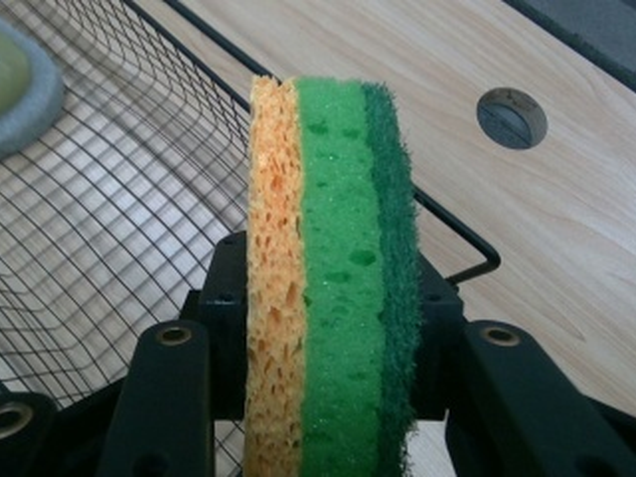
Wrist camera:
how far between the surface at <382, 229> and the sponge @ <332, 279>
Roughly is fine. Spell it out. eleven millimetres
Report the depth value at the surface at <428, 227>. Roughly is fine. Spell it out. two hundred seventy-three millimetres
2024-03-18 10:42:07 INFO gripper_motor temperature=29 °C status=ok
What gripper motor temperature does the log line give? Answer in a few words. 29 °C
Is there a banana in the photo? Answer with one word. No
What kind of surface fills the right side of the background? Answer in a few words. A light wood-grain tabletop
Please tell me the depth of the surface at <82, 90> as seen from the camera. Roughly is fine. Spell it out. two hundred sixty-seven millimetres
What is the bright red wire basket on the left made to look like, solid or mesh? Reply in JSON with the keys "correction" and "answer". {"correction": "The wire basket is black, not bright red.", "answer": "mesh"}
